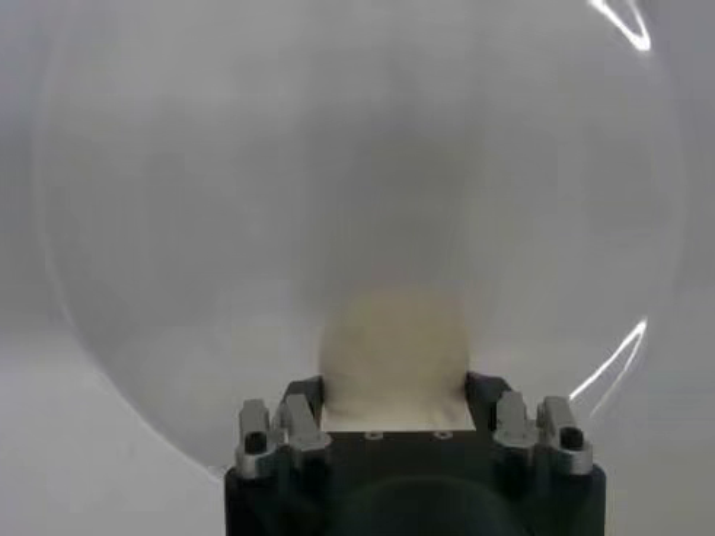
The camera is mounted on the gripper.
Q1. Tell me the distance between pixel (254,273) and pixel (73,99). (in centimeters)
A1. Straight line: 10.6cm.

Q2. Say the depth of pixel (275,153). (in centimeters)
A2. Looks like 23.6cm.

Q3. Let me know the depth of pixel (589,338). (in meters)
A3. Roughly 0.272m.

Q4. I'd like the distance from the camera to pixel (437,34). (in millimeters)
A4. 243mm or so.

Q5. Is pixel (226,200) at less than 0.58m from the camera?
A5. yes

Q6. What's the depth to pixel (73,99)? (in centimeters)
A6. 21.0cm, roughly.

